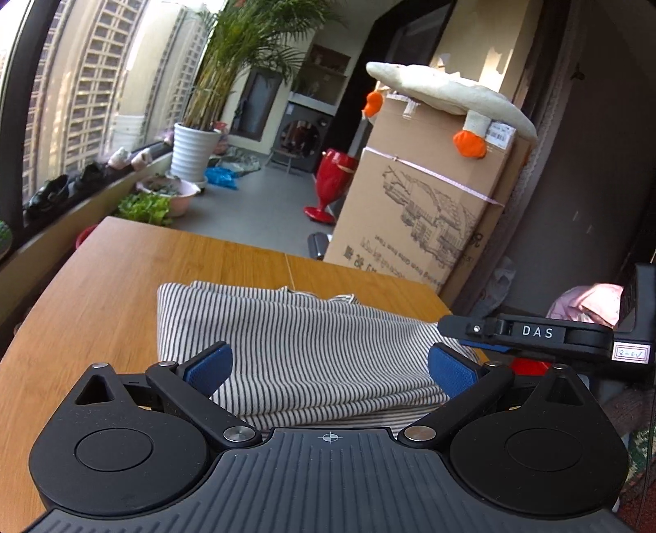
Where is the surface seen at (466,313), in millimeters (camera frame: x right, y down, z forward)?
(706, 219, 1463)

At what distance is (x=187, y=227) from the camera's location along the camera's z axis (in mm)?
1469

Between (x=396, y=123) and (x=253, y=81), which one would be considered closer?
(x=396, y=123)

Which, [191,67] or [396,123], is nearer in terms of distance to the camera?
[396,123]

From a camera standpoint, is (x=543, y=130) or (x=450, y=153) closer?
(x=450, y=153)

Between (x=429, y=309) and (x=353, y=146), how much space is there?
3.553 meters

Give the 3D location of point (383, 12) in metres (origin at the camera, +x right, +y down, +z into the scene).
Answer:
(0.650, -3.104, 2.675)

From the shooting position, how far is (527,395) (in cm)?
7.9

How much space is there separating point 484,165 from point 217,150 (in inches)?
115.67

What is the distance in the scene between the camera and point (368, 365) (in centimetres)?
24.3

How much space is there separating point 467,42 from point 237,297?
167.5 cm

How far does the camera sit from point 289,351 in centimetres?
21.9

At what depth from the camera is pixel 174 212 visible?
56.48 inches

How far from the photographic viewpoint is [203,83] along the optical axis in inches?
61.74

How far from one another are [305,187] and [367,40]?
2.313 metres

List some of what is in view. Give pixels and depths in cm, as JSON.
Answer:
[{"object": "red stool", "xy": [332, 183], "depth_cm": 208.6}, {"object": "black-and-white striped garment", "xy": [304, 344], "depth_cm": 23.0}, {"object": "tall cardboard box", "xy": [426, 213], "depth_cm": 80.9}, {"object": "wooden table", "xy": [123, 263], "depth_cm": 28.0}, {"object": "potted palm", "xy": [197, 151], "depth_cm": 170.7}, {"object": "plush goose", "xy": [446, 98], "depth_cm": 63.8}]

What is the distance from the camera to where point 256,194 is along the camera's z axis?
2325mm

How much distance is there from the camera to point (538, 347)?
0.154m
